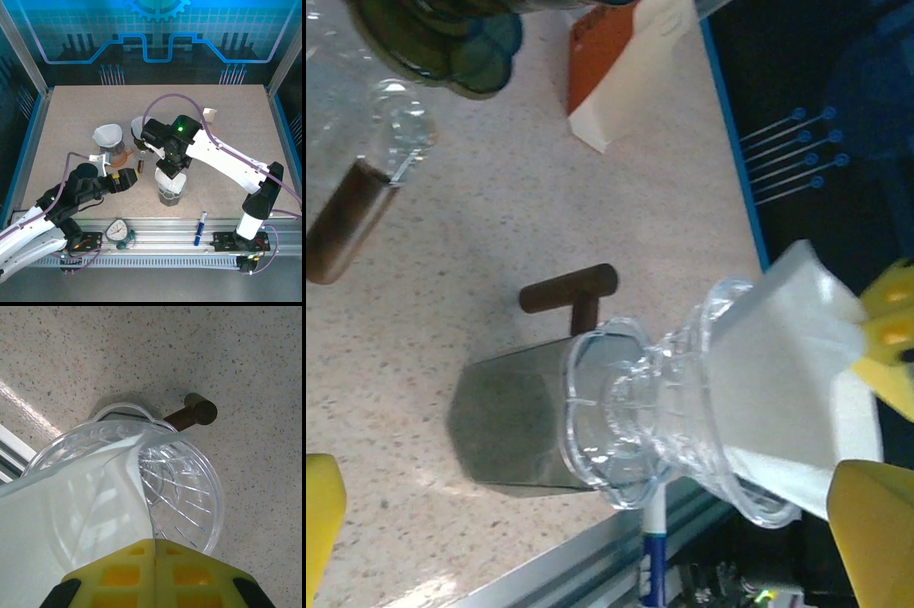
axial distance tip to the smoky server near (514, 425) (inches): 5
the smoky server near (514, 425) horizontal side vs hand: left
